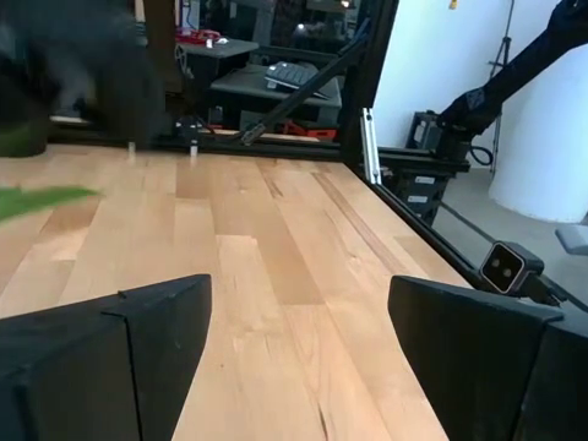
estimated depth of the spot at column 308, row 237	0.56 m
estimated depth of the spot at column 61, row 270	0.39 m
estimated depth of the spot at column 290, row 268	0.47 m
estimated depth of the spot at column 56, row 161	0.67 m
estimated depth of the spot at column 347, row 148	0.94 m
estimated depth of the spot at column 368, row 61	0.83 m
